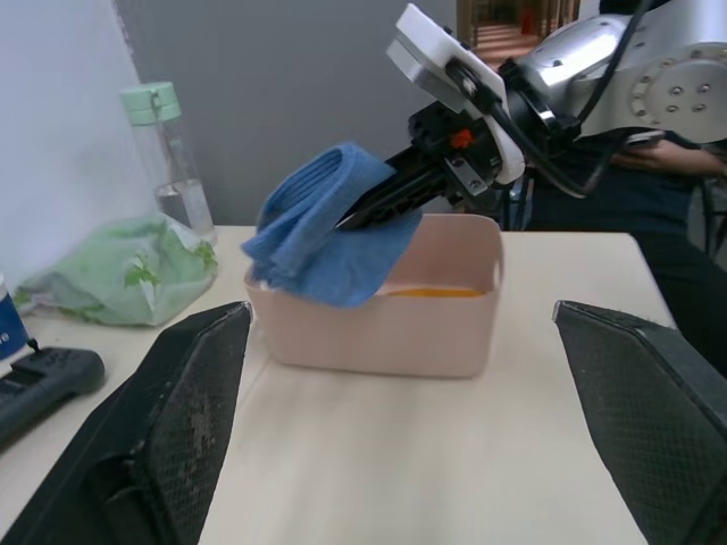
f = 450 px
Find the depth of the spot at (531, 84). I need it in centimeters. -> 24.8 centimeters
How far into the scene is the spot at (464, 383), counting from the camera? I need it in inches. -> 15.7 inches
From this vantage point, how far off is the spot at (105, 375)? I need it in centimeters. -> 45.8 centimeters
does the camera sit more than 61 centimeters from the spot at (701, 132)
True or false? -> false
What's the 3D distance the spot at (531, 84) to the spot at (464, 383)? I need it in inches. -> 10.0 inches
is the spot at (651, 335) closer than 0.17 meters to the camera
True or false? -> true
